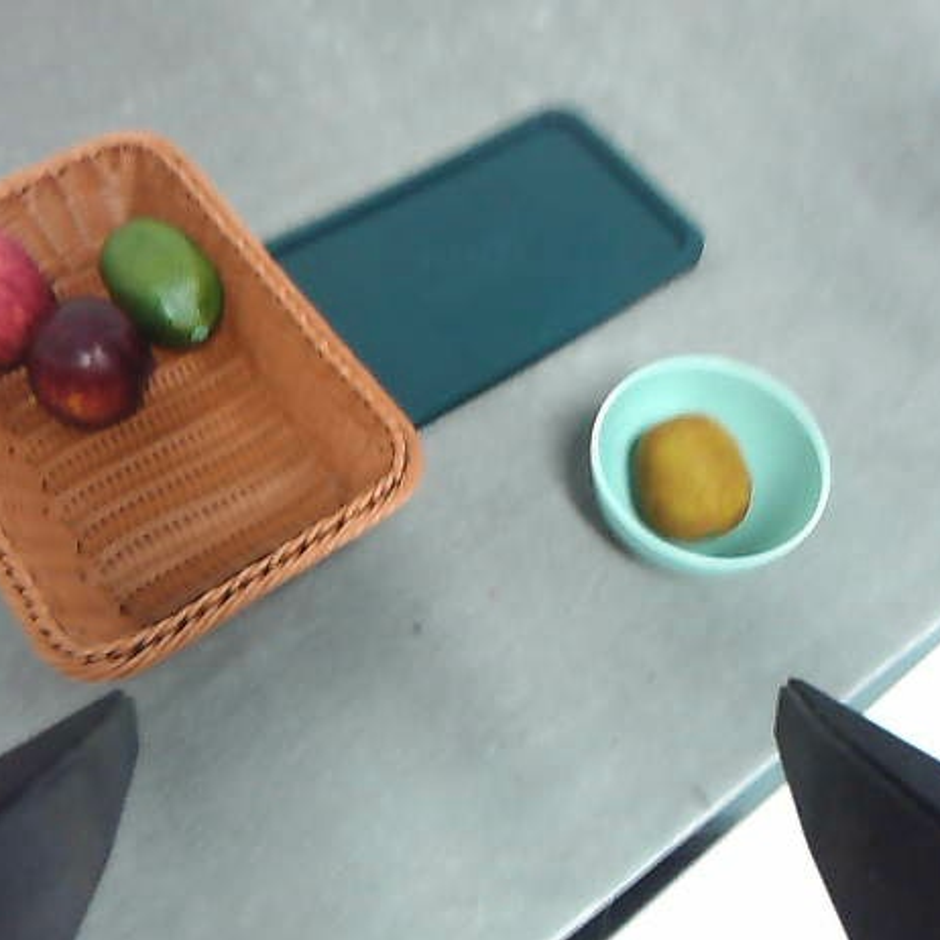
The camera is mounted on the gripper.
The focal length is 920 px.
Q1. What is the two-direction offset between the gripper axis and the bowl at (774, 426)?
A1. 16.9 cm right, then 7.3 cm down

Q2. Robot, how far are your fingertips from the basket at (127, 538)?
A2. approx. 39.3 cm

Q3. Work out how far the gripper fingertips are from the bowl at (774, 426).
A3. approx. 42.2 cm

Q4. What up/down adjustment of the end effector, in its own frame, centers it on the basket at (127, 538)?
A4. 11.9 cm down

